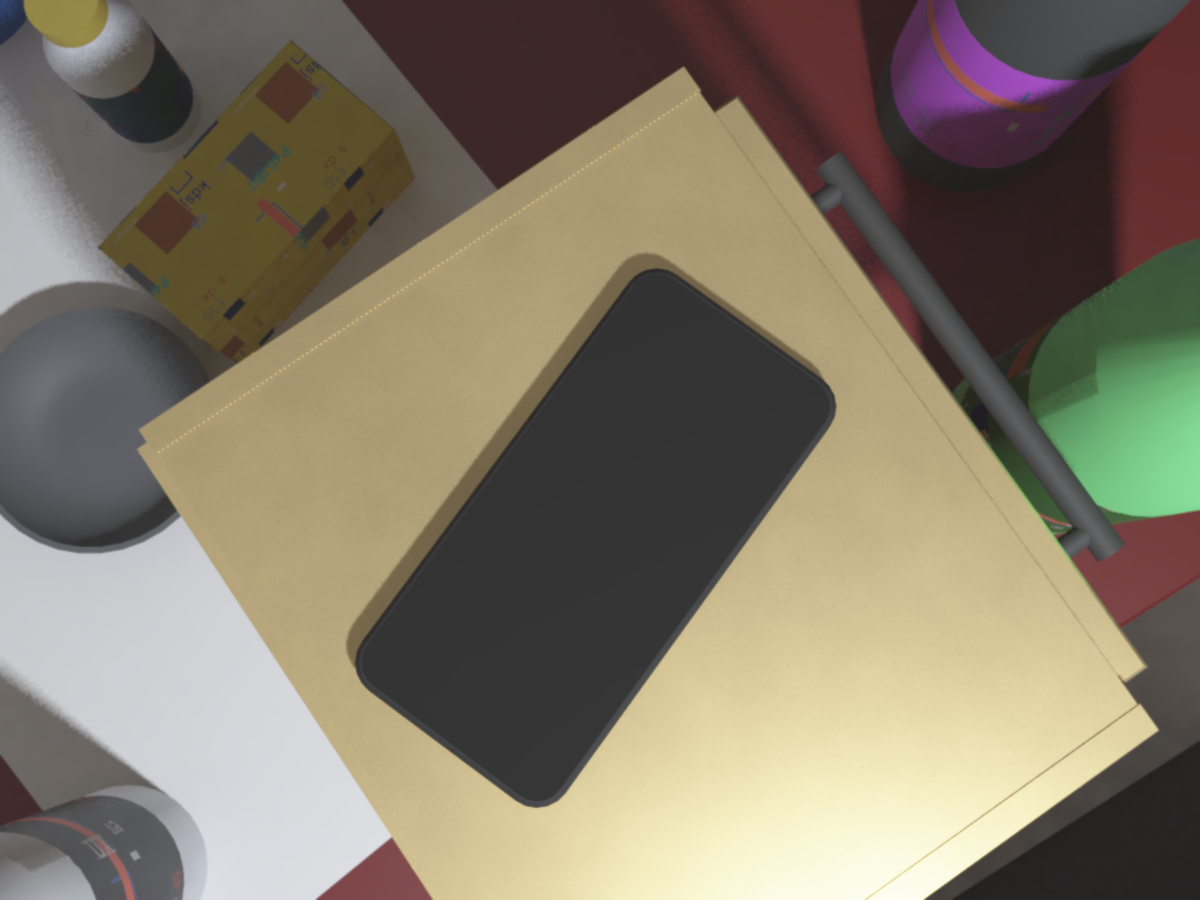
Of the bottle near (119, 69) and the phone, which is a longer way from the camera?
Answer: bottle
What length does the phone have? I need it in centimeters. Round it.
Answer: 15
What's the camera's distance to the box? I need it in centimeters. Round it.
Answer: 66
Edge to edge, how wide is the phone? I need it in centimeters. Round it.
Answer: 7
